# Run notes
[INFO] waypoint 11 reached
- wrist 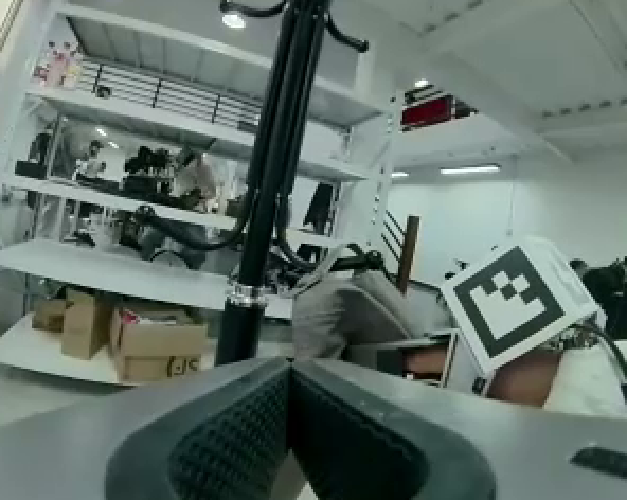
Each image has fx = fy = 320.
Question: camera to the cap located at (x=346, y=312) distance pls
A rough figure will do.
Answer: 0.3 m.

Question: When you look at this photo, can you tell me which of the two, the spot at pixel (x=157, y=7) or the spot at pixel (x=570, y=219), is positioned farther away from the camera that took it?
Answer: The spot at pixel (x=570, y=219).

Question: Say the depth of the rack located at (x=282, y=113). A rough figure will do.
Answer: 0.3 m.

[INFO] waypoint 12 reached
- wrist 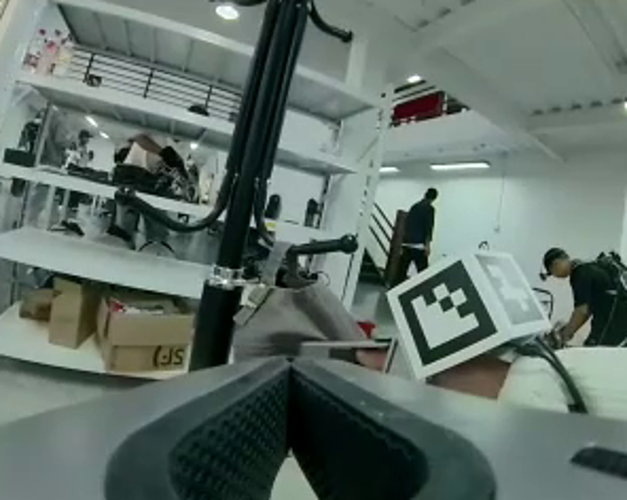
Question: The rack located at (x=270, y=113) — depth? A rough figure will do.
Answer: 0.3 m.

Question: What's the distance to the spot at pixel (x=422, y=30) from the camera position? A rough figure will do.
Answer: 2.3 m.

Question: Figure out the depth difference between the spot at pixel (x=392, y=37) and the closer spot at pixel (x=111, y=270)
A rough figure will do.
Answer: 0.9 m.

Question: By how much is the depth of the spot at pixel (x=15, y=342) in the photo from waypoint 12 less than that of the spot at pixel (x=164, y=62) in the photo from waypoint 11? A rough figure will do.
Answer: 0.4 m.

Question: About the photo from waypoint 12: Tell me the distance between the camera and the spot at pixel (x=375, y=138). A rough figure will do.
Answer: 1.8 m.

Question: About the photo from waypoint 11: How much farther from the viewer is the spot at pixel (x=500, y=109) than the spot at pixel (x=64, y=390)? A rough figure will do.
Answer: 1.7 m.

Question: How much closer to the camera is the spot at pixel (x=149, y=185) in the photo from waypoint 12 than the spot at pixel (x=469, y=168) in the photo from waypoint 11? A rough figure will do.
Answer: 3.1 m.

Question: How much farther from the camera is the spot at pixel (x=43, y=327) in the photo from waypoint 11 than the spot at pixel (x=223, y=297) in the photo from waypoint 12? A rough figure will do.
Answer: 1.0 m.

